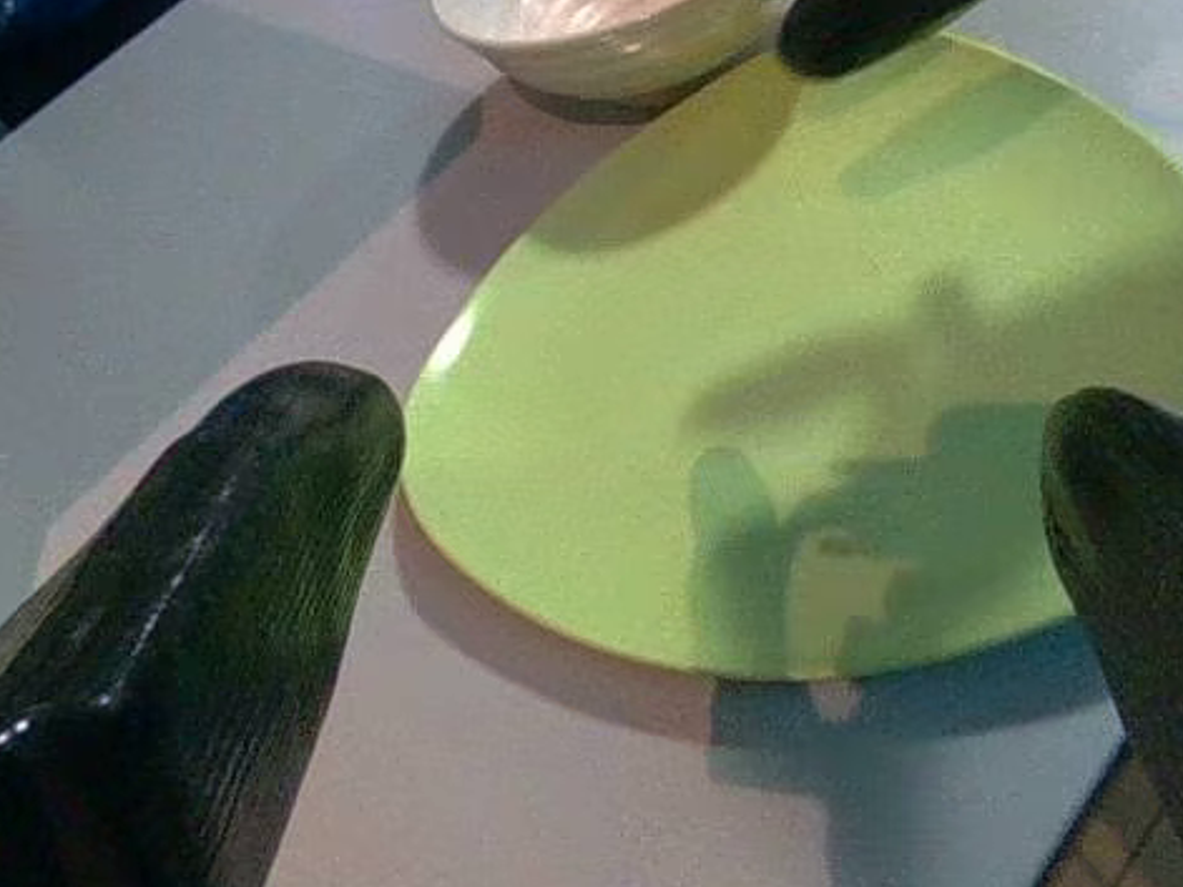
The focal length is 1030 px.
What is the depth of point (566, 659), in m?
0.25
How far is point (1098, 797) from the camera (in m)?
0.19
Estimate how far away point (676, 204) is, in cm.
34.0
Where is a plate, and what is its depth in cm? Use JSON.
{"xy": [870, 363], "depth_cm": 27.1}
